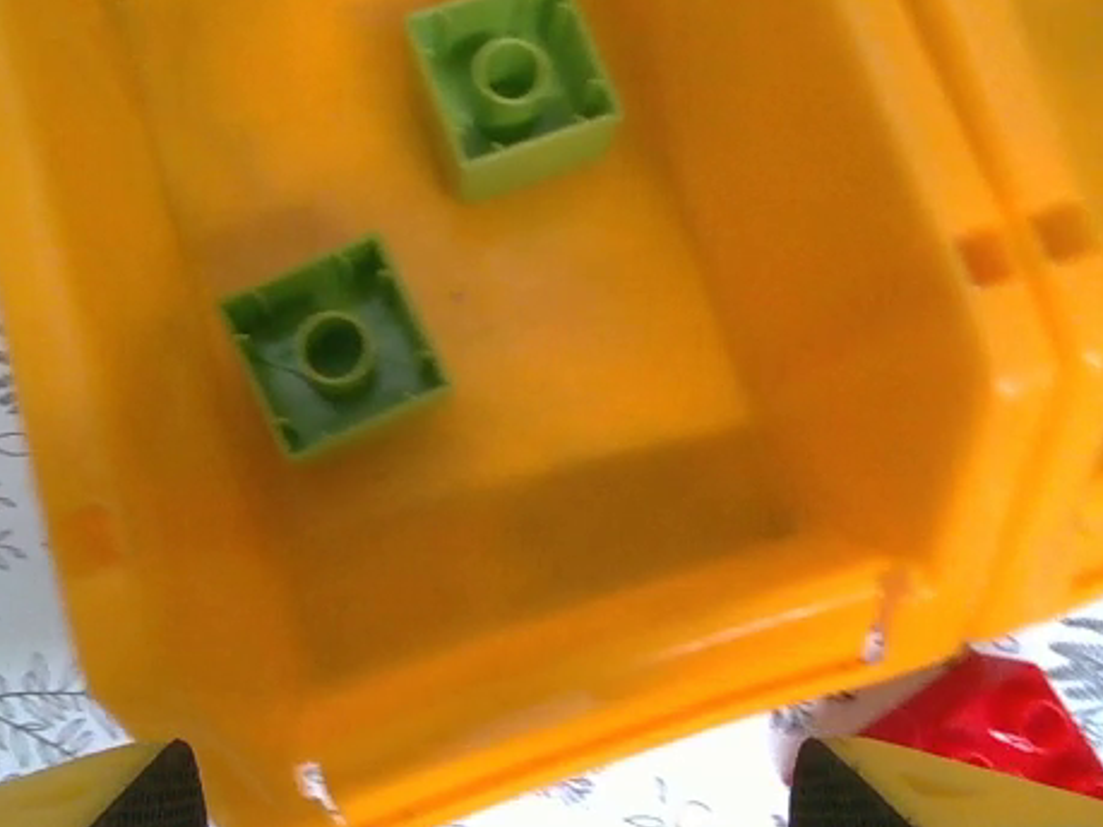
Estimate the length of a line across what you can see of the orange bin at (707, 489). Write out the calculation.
Actual size ≈ 12.0 cm
Opposite edges: (20, 387), (985, 159)
Apparent size = √((985 − 20)² + (387 − 159)²) = 992 px
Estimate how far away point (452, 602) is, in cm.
18.1
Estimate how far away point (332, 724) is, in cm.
14.1
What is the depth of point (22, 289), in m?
0.108
